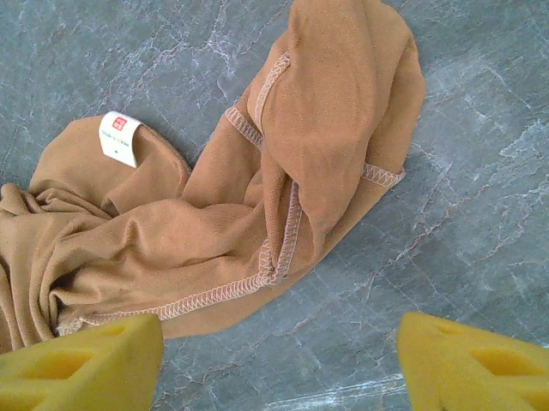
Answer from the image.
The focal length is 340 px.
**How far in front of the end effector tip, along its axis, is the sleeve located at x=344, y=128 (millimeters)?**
Approx. 68 mm.

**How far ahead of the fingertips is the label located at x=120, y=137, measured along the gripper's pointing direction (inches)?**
Looks like 5.2 in.

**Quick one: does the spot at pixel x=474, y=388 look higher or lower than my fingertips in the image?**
In the image, the spot at pixel x=474, y=388 appears lower than the fingertips.

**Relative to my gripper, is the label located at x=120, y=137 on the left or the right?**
My answer: left.

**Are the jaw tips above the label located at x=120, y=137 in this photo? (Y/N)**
N.

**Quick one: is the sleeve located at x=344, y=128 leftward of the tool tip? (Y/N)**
N

